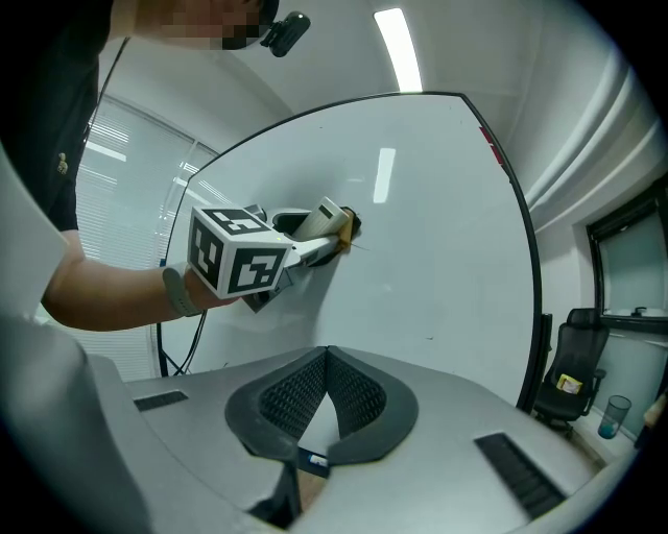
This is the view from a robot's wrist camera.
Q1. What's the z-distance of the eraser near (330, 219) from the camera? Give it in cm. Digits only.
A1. 23.3

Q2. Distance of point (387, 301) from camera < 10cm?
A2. no

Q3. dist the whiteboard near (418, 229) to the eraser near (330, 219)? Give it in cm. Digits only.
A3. 13.5

